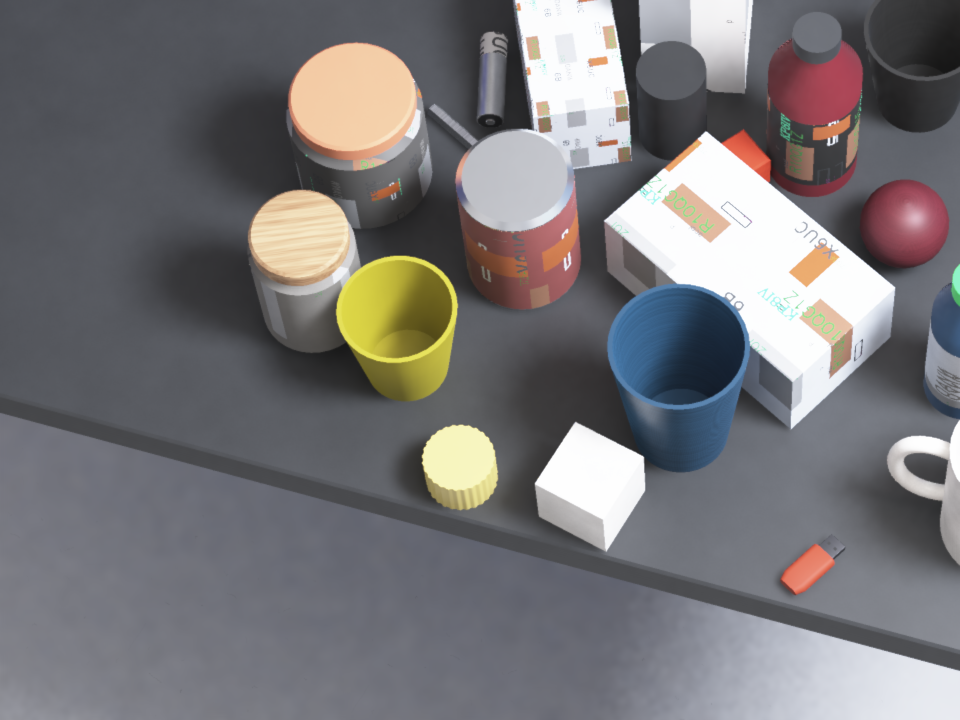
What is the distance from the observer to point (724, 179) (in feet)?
6.673

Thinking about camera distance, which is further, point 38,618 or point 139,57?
point 38,618

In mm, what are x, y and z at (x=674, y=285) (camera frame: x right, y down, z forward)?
(118, -45, 1948)

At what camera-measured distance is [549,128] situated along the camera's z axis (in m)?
2.074

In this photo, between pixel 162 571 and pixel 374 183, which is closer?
pixel 374 183

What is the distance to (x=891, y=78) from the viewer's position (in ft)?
6.739

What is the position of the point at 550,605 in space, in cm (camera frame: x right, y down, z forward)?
(6.2, 21.7, 284.3)

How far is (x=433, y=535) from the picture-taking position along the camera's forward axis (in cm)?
288.2

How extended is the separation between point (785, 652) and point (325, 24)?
34.20 inches

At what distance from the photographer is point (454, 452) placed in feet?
6.562

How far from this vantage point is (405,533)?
113.59 inches

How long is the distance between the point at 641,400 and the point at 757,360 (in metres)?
0.108

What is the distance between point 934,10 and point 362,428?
1.513 ft

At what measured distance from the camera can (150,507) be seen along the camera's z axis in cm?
291.4

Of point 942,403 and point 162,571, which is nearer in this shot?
point 942,403

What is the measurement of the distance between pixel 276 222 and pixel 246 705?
91.0cm

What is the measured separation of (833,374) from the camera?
201.4cm
